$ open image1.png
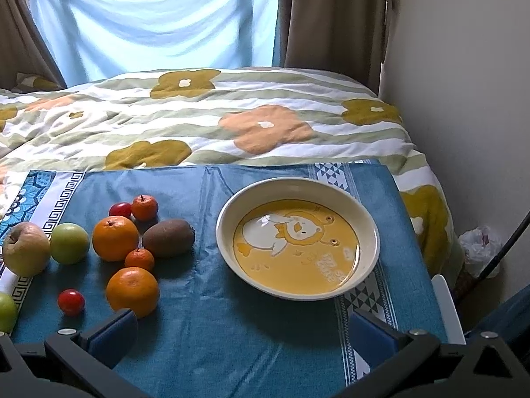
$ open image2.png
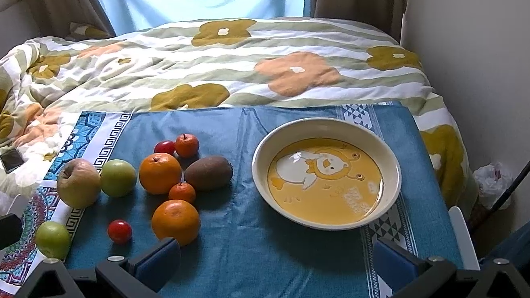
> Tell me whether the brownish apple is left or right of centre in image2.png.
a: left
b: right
a
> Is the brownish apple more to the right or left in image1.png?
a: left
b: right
a
